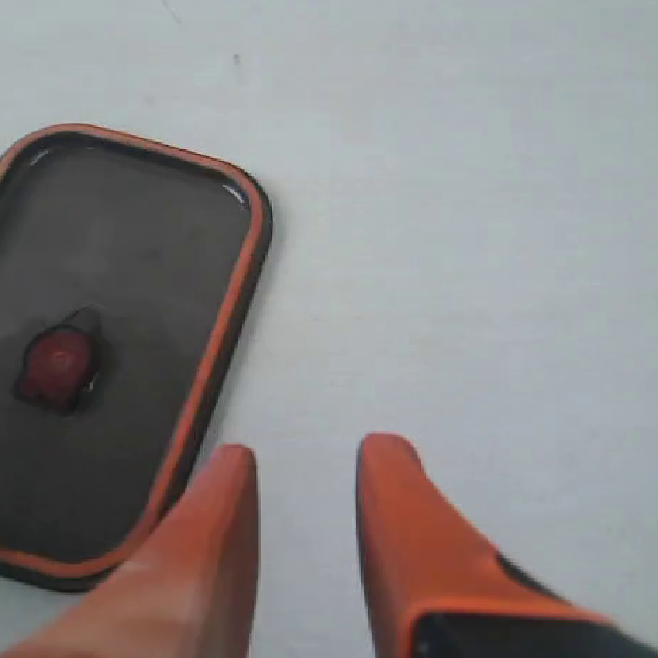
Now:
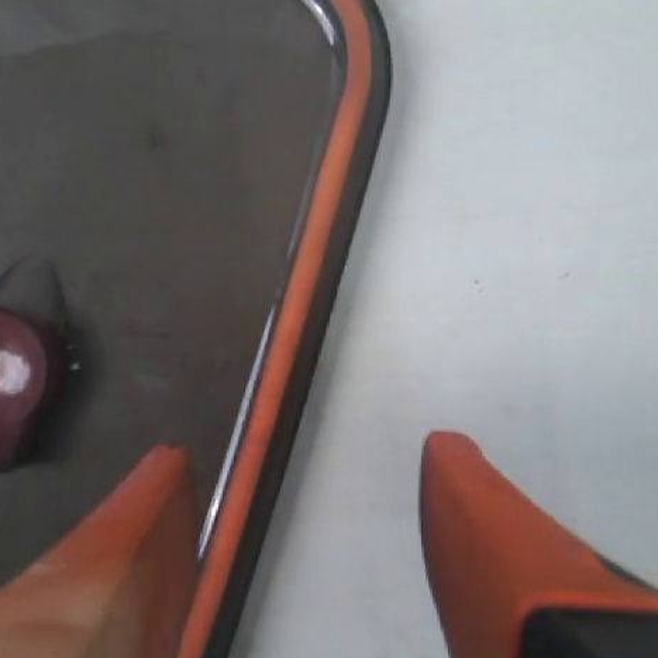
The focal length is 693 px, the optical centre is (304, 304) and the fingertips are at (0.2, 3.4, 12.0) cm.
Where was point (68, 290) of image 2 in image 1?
[103, 324]
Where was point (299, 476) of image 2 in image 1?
[217, 430]
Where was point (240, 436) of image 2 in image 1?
[185, 403]
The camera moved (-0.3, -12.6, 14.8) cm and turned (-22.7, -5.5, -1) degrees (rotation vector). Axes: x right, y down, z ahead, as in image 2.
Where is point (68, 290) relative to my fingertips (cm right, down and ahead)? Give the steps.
Match in image 1: (103, 324)
Lens distortion: small
With the camera's turn undone = (103, 324) rotated by (22.7, 5.5, 1) degrees = (165, 37)
Shift in y = 37 - 290 = -253 px
Pixels from centre = 37 - 304 = -267 px
Depth = (focal length * move down - pixels from centre * move ahead) / shift = (693 * (-12.6) - (-267) * 14.8) / (-253) = (-8731.8 - (-3951.6)) / (-253) = -4780.2 / (-253) = 18.9 cm
Right of the camera = (x - centre x) * depth / focal length = (68 - 304) * 18.9 / 693 = -6.4 cm
Down from the camera = (y - centre y) * depth / focal length = (290 - 304) * 18.9 / 693 = -0.4 cm
Offset = (right, down, depth) - fingertips = (-6.4, -0.4, 18.9) - (0.2, 3.4, 12.0) = (-6.6, -3.8, 6.9) cm
Between the fingers? no
